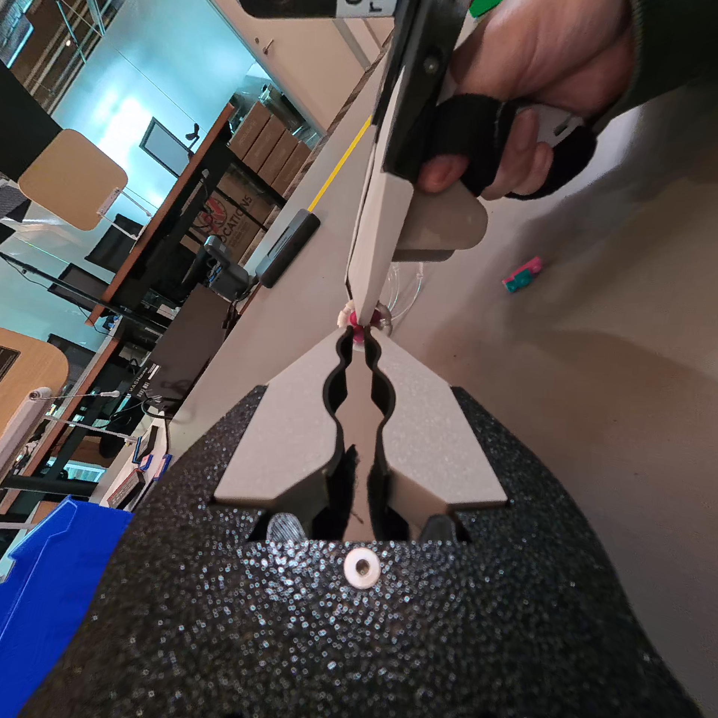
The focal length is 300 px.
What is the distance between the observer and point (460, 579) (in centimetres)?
4.8

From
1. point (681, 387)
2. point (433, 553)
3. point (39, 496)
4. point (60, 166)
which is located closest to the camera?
point (433, 553)

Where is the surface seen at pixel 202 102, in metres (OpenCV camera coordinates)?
(-1.580, -2.585, 3.033)

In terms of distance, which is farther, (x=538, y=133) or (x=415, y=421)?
(x=538, y=133)

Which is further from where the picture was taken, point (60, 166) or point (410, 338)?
point (60, 166)

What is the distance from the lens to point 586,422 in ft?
0.421

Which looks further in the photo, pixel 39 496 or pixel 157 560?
pixel 39 496

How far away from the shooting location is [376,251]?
131 mm

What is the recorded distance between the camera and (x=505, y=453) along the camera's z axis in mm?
74

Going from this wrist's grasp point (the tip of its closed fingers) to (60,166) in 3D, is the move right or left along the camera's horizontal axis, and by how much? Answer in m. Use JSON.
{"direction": "left", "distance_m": 1.157}

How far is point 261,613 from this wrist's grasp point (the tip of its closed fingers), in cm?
12.1

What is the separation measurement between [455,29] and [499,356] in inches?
5.40

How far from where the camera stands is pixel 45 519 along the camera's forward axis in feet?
1.004

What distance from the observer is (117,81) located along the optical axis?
106.43 inches

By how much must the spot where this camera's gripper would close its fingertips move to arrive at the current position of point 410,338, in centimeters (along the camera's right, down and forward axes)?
(3.8, 0.0, 6.8)

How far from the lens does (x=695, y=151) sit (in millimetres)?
146

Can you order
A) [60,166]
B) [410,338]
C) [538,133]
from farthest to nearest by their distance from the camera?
[60,166], [410,338], [538,133]

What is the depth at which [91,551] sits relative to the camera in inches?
10.52

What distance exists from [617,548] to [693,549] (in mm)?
20

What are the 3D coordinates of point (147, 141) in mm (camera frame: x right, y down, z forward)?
(-1368, -1409, 1948)

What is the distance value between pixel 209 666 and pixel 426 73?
0.163 metres

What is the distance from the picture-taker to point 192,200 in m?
1.467

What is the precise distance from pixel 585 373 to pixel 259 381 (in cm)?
31.0

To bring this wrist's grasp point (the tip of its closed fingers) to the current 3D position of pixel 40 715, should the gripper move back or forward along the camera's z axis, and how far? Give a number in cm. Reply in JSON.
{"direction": "back", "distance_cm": 11.3}

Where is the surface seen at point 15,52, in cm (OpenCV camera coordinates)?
(-296.4, -264.2, 260.0)

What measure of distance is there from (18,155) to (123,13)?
9.265 ft

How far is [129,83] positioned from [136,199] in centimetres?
96.6
